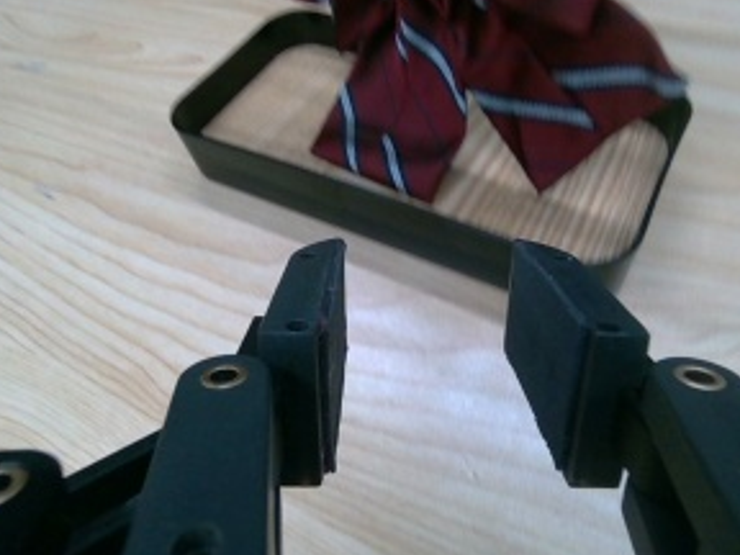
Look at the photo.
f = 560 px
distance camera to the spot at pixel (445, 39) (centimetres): 20.0
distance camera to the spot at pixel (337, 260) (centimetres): 9.8
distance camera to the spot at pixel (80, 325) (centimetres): 22.4
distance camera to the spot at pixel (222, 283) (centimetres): 22.4
